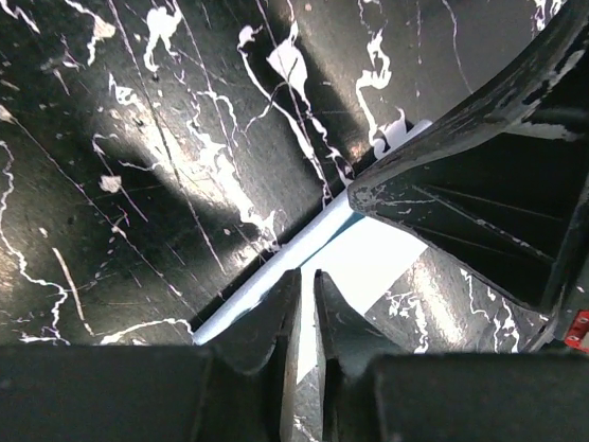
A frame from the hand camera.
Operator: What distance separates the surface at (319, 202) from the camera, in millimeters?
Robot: 184 mm.
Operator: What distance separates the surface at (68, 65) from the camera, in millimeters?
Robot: 132 mm.
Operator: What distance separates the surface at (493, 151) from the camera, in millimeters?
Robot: 103 mm.
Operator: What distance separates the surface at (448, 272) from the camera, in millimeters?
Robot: 234 mm.
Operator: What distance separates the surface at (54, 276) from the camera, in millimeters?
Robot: 144 mm.
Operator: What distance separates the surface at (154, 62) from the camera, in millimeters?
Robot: 142 mm.
